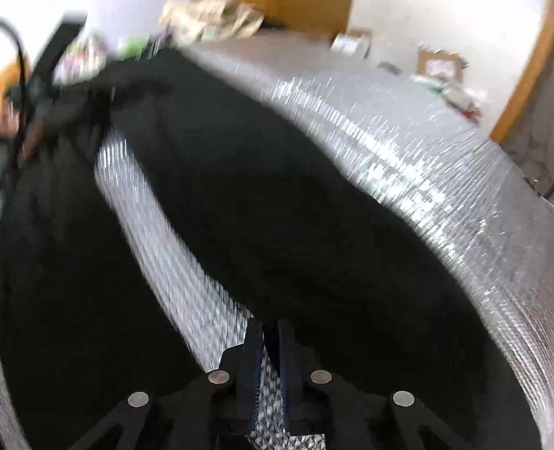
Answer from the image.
**Which is the closer of the two, pixel <200, 191> or pixel <229, 38>? Reply in plain English.**
The nearer one is pixel <200, 191>.

**Which is nearer to us in this shot, pixel <146, 219> or pixel <457, 183>? Reply in plain English.**
Pixel <146, 219> is nearer the lens.

**Is pixel <241, 213> farther from the camera than pixel <430, 156>?**
No

